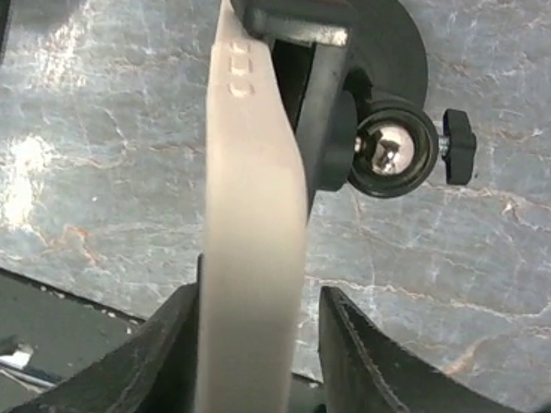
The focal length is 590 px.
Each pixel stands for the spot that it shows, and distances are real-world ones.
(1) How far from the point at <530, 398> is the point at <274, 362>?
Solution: 35.3 cm
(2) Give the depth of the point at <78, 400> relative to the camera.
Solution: 7.8 cm
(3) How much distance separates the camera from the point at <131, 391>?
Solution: 8.2 cm
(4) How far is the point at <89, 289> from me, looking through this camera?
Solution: 35.4 cm
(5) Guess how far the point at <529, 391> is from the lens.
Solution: 38.5 cm
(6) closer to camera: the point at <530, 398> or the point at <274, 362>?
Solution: the point at <274, 362>
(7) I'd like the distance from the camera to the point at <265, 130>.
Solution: 10.1 cm
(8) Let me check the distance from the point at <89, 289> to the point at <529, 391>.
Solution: 29.2 cm
